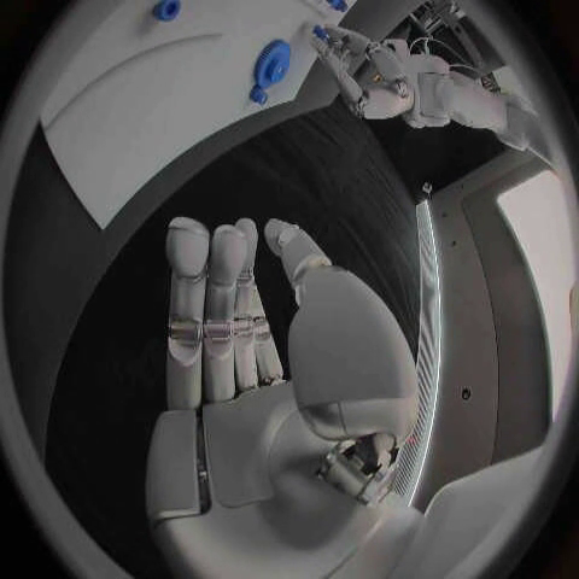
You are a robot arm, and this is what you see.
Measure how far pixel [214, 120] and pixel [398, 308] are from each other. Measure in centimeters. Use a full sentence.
The estimated distance from pixel [398, 308] to pixel [214, 120] is 145.7 centimeters.
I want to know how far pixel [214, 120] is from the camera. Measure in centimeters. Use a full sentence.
Pixel [214, 120] has a depth from the camera of 15.3 centimeters.
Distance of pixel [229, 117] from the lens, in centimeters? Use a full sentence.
Looking through the camera, pixel [229, 117] is about 17.3 centimeters away.
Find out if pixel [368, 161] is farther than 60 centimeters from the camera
Yep
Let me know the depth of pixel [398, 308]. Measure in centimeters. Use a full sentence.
The range from the camera to pixel [398, 308] is 114.4 centimeters.
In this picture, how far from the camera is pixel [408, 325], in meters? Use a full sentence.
Pixel [408, 325] has a depth from the camera of 1.201 meters.
